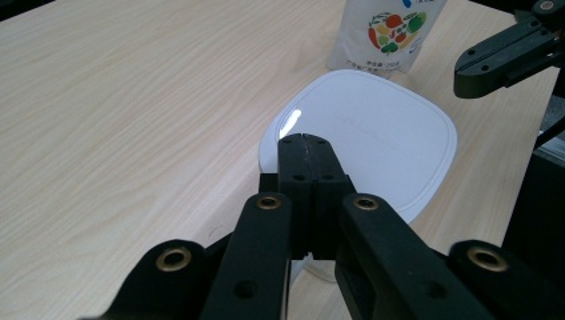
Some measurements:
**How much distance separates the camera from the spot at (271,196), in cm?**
7.8 centimeters.

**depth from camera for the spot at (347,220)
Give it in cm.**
7.2 centimeters.

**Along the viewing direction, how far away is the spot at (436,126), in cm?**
12.0 centimeters.

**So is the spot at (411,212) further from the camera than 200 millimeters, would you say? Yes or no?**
No.

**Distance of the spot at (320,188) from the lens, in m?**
0.082 meters.

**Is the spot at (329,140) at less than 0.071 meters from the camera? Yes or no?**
No.

